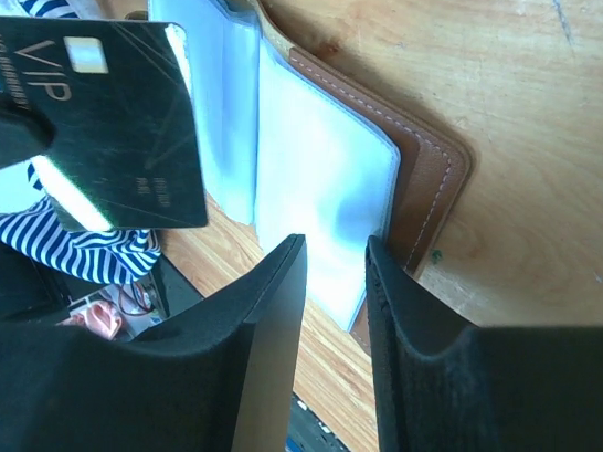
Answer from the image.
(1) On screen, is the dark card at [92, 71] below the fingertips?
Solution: No.
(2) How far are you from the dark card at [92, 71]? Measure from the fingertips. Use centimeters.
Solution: About 8.8 cm straight-line.
